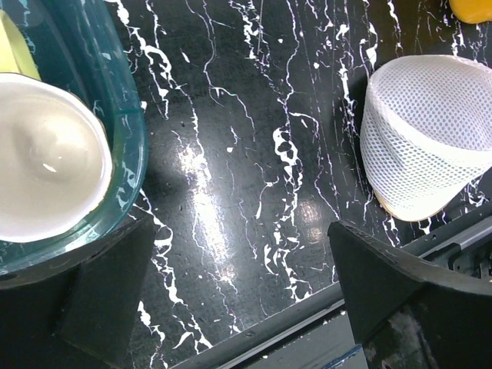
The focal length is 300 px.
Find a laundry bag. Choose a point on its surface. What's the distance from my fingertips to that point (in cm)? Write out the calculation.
Where the fingertips would meet: at (243, 226), depth ~ 14.9 cm
Laundry bag: at (433, 157), depth ~ 29.3 cm
Forward = object depth - fingertip depth = 29.3 - 14.9 = 14.4 cm
Right of the fingertips ~ 18.5 cm
Down from the fingertips ~ -4.8 cm
Distance = sqrt(forward**2 + right**2 + down**2) = sqrt(14.4**2 + 18.5**2 + (-4.8)**2) = 23.9 cm
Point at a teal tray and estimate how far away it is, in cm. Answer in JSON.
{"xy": [71, 36], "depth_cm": 24.3}
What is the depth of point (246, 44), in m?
0.298
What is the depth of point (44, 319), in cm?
6.8
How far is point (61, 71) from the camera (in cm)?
24.3
